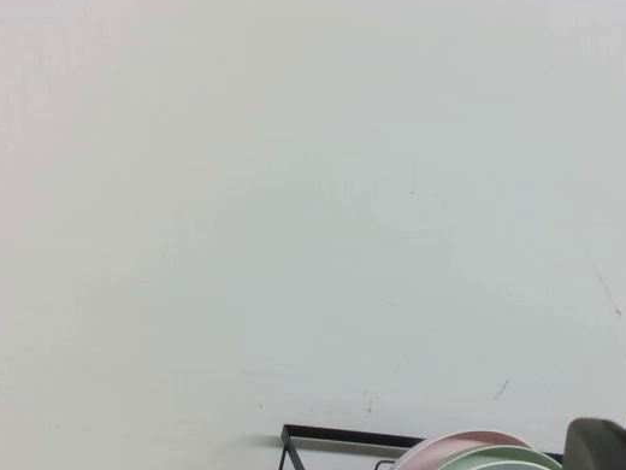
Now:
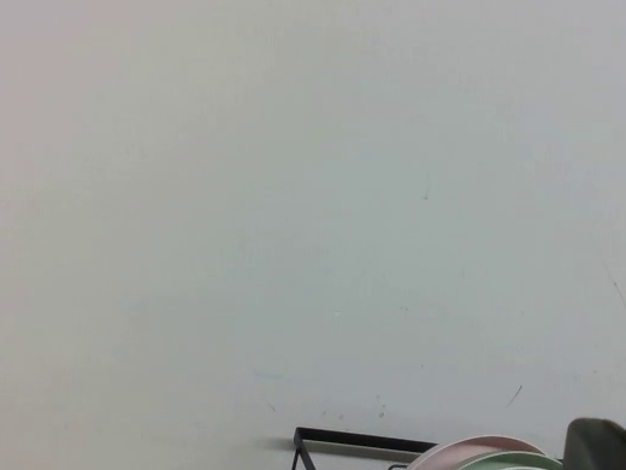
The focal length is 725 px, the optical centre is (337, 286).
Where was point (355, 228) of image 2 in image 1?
[340, 223]
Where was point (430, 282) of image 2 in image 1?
[416, 277]
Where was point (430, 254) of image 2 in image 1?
[416, 250]
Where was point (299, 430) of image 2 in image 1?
[286, 427]
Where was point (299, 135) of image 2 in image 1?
[282, 130]
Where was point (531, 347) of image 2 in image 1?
[518, 342]
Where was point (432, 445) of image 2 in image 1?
[420, 440]
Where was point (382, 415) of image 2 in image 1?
[369, 411]
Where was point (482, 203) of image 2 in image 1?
[467, 197]
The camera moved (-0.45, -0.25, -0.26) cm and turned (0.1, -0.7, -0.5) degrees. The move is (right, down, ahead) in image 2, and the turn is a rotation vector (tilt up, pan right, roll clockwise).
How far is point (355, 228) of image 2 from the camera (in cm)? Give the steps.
Same point in image 1: (340, 223)
Lens distortion: small
Without the rotation = (340, 223) rotated by (-0.1, 0.7, 0.5) degrees = (349, 224)
Disparity in x = 349 − 355 = -6 px, too small to triangulate
Estimated depth ≈ 66.7 cm
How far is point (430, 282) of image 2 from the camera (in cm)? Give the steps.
Same point in image 1: (416, 277)
Lens distortion: small
Without the rotation = (416, 277) rotated by (-0.1, 0.7, 0.5) degrees = (425, 279)
Disparity in x = 425 − 430 = -5 px, too small to triangulate
Estimated depth ≈ 70.1 cm
